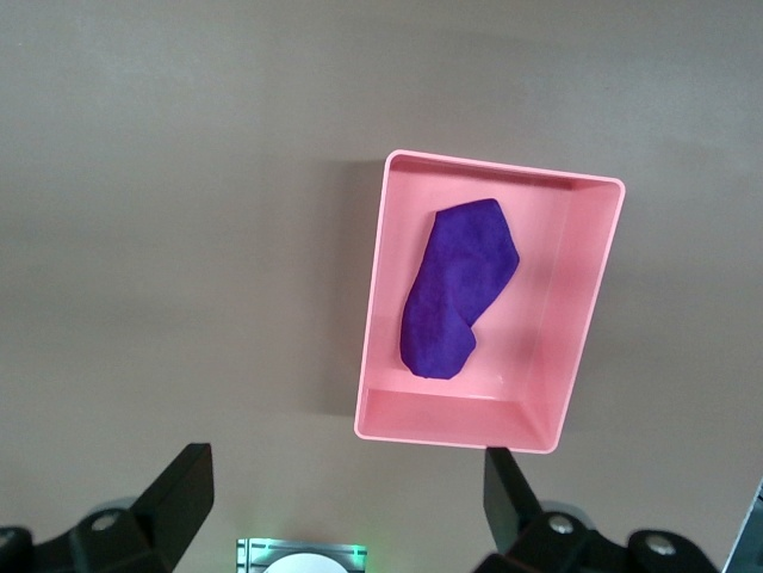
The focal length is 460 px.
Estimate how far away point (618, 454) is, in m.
0.67
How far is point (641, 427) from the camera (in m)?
0.66
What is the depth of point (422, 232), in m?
0.56
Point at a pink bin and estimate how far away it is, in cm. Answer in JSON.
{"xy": [507, 399], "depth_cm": 63.3}
